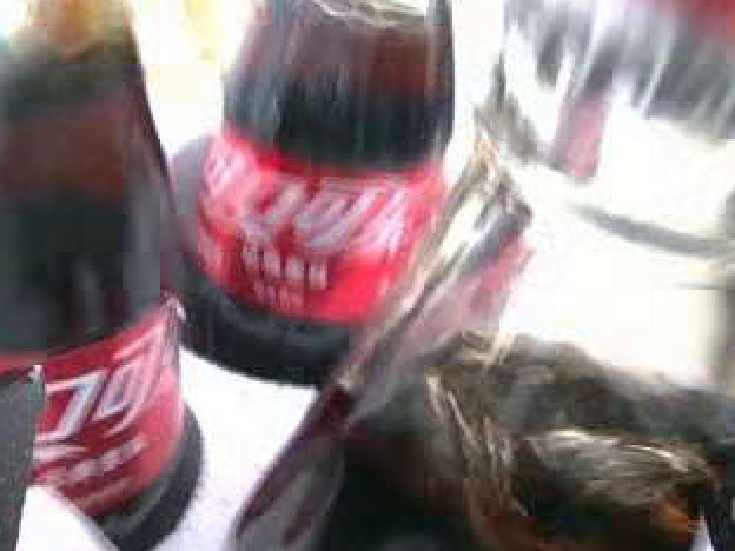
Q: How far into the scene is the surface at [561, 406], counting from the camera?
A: approximately 8 centimetres
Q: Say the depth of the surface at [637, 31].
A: approximately 7 centimetres
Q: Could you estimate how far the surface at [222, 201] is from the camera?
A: approximately 21 centimetres
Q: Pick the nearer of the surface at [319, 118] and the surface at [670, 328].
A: the surface at [670, 328]
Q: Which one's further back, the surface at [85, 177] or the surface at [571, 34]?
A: the surface at [85, 177]
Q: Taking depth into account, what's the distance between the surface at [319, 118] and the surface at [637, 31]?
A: approximately 13 centimetres
